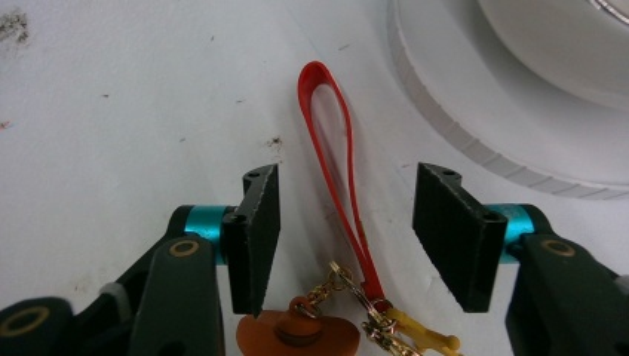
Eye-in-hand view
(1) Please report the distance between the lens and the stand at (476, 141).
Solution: 5.1 inches
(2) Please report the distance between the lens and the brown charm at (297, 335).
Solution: 4.0 inches
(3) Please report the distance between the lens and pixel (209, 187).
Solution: 5.6 inches
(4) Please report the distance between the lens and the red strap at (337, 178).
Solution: 5.5 inches
